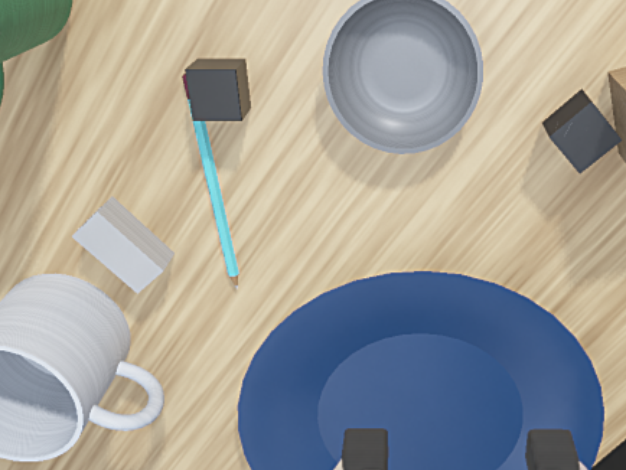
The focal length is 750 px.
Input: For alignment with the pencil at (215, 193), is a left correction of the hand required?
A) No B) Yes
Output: B
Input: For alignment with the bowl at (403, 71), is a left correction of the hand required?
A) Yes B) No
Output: A
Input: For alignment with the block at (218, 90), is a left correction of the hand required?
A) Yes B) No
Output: A
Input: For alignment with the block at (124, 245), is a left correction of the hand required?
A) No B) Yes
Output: B
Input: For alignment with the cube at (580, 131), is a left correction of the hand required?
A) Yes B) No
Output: B
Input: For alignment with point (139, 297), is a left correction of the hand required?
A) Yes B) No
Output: A
